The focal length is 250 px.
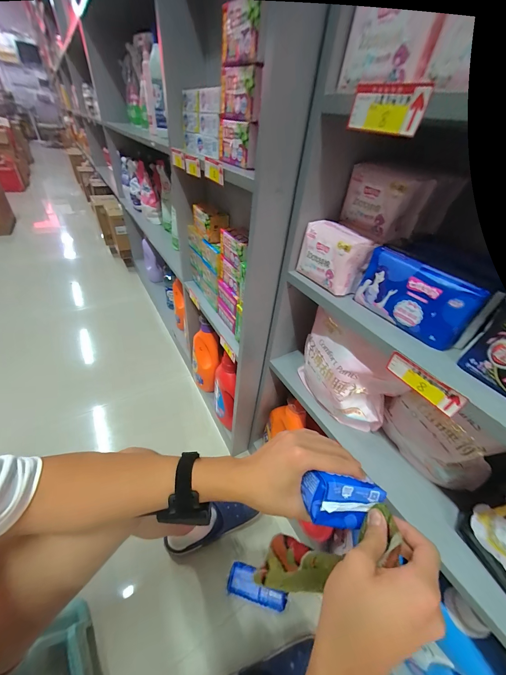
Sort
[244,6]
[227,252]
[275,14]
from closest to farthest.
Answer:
1. [275,14]
2. [244,6]
3. [227,252]

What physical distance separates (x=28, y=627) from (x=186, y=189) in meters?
0.899

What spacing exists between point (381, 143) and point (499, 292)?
0.267 meters

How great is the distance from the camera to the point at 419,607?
0.672ft

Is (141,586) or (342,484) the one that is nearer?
(342,484)

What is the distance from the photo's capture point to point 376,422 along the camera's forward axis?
458 mm

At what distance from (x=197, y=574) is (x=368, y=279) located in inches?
34.68

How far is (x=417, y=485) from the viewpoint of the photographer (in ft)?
1.414

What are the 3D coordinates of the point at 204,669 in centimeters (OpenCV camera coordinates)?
(-10.9, 75.4, 56.7)

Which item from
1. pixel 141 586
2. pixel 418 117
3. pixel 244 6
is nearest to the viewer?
pixel 418 117

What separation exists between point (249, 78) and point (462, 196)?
375mm

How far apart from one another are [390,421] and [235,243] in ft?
1.561

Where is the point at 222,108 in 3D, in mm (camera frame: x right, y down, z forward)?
(-59, -438, 477)

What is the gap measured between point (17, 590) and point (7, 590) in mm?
10

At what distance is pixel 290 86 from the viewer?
34.1 centimetres

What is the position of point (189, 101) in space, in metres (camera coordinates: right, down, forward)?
(-0.141, -0.529, 0.558)

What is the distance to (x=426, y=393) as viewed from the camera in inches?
11.97

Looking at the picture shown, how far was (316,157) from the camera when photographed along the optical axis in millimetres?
365

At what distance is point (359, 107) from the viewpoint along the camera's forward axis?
0.282 metres

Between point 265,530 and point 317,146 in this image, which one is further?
point 265,530

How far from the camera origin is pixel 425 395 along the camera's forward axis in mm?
306

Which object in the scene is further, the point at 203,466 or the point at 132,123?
the point at 132,123

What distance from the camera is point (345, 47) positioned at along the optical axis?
29.4cm
